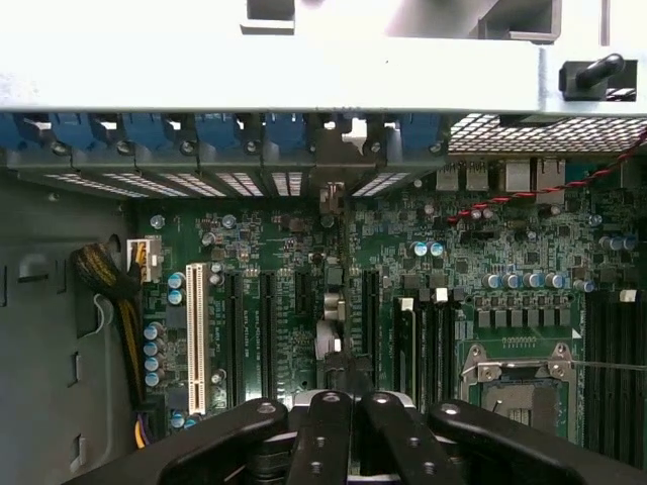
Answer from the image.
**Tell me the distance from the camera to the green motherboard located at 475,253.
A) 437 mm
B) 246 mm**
B)

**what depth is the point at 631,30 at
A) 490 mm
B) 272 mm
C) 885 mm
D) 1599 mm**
B)

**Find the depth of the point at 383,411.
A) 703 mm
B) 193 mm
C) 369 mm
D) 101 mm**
D)

